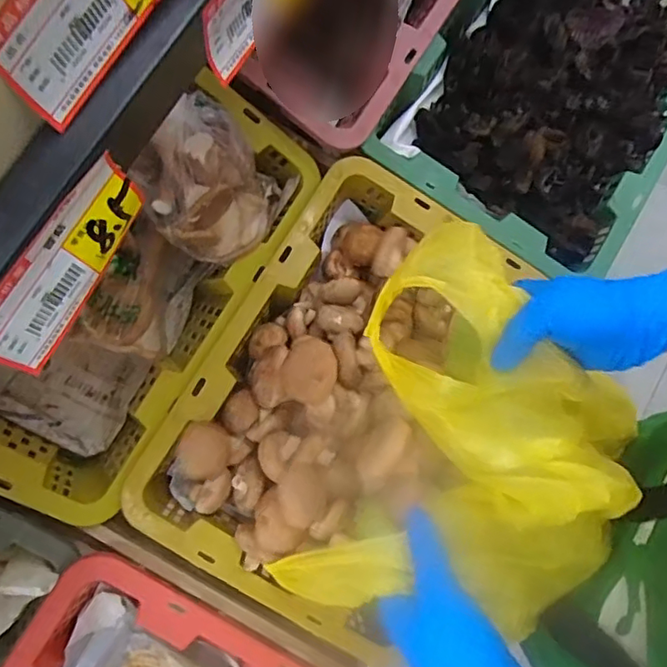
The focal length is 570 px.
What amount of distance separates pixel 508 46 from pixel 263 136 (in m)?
0.282

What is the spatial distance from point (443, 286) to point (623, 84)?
377 millimetres

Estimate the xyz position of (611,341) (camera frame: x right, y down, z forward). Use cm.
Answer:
(18.8, 0.5, 38.6)

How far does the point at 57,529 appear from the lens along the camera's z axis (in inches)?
18.46

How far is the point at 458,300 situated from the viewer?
15.52 inches

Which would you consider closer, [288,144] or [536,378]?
[536,378]

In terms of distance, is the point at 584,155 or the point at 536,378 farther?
the point at 584,155

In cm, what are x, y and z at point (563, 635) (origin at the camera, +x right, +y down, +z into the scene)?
(20.0, 26.3, 49.8)

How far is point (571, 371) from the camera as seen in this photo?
0.406 metres

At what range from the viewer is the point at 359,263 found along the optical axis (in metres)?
0.562

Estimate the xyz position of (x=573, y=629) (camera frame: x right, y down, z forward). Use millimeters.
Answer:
(205, 253, 490)

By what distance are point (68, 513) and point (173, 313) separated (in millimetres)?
206

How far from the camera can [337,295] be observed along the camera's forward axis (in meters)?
0.513

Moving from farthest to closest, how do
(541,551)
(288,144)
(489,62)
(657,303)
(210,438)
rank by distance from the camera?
(489,62) → (288,144) → (210,438) → (541,551) → (657,303)

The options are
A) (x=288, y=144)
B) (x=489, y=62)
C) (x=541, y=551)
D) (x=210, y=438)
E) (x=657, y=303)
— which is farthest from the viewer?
(x=489, y=62)

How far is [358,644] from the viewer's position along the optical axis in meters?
0.486

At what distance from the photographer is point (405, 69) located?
550 millimetres

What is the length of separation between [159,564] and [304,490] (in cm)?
17.4

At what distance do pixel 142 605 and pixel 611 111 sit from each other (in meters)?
0.642

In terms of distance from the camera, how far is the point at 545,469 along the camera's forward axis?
0.406 meters

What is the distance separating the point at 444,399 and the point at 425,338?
4.99 inches

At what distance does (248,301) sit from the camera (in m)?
0.515
